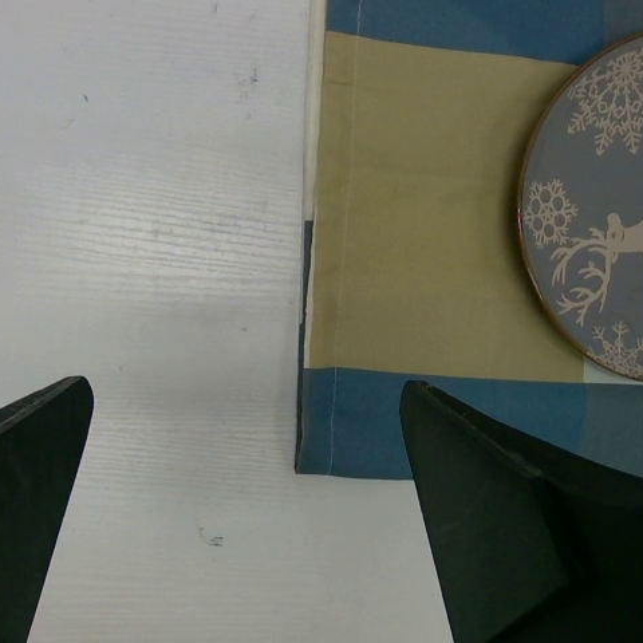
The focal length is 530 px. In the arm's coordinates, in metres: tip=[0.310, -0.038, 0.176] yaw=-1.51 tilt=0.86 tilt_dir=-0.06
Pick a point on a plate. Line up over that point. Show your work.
Plate: pixel (608, 190)
Where the gripper would land: (217, 351)
Gap right in the picture ≈ 0.238 m
Gap up in the picture ≈ 0.099 m
Picture right, in the arm's axes = (cos(yaw), sin(yaw)) = (cos(-1.51), sin(-1.51)) = (0.061, -0.998)
Picture up, in the arm's axes = (-sin(yaw), cos(yaw)) = (0.998, 0.061)
Move = gap right × picture right + gap up × picture up = 0.238 × (0.061, -0.998) + 0.099 × (0.998, 0.061) = (0.113, -0.231) m
New position = tip + move = (0.310, -0.038) + (0.113, -0.231) = (0.423, -0.269) m
Distance to move = √(0.113² + (-0.231)²) = 0.257 m
Lined up before moving (within 0.02 m)? 0.257 ≥ 0.02, so no
